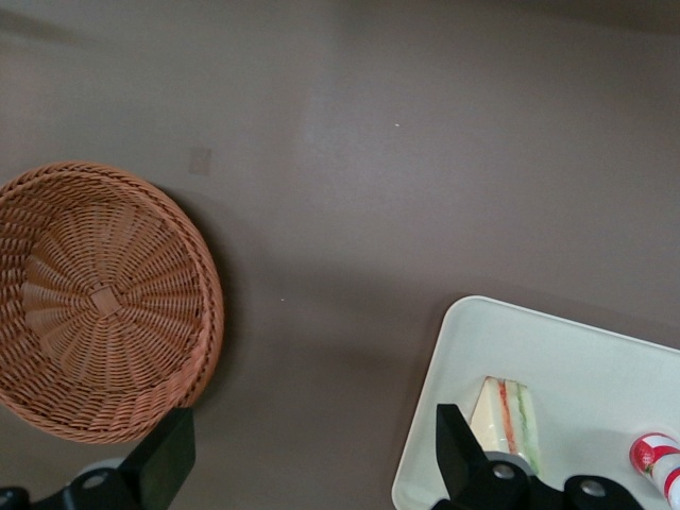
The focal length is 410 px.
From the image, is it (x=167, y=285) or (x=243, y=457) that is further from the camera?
(x=243, y=457)

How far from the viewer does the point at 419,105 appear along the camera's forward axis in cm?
42.5

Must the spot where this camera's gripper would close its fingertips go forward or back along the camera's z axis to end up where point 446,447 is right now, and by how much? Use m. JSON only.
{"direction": "back", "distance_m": 0.031}

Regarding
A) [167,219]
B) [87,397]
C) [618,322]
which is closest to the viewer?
[167,219]

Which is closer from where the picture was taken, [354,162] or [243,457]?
[354,162]

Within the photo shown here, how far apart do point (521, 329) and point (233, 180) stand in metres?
0.349

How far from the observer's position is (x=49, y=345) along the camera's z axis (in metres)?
0.474

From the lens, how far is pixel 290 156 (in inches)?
17.40

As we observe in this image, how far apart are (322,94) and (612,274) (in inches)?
13.99

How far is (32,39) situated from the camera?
456 millimetres

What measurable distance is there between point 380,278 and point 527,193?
0.175 metres

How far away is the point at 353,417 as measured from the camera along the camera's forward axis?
464mm

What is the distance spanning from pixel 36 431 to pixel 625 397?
68.2 cm

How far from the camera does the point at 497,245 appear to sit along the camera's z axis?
431 millimetres

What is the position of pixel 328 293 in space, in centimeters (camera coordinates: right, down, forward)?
(-1.6, 3.6, 45.3)

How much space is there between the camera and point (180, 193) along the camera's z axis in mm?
457

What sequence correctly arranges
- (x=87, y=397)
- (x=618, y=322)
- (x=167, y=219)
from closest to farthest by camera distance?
(x=167, y=219) → (x=618, y=322) → (x=87, y=397)

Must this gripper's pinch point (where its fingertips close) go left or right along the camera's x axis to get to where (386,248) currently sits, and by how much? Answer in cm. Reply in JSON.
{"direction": "right", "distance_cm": 5.8}

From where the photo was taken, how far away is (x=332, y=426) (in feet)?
1.536

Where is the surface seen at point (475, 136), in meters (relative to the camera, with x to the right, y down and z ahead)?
(0.136, -0.128, 0.422)

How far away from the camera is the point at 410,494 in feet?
1.522

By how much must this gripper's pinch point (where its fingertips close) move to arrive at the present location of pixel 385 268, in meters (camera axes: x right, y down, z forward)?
(0.057, -0.045, 0.281)

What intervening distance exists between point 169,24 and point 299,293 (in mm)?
322

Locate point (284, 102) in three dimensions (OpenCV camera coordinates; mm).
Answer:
(-63, -169, 437)

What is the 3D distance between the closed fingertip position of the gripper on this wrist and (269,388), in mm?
329

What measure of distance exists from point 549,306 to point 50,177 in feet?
1.721

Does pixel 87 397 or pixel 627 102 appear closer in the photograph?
pixel 627 102
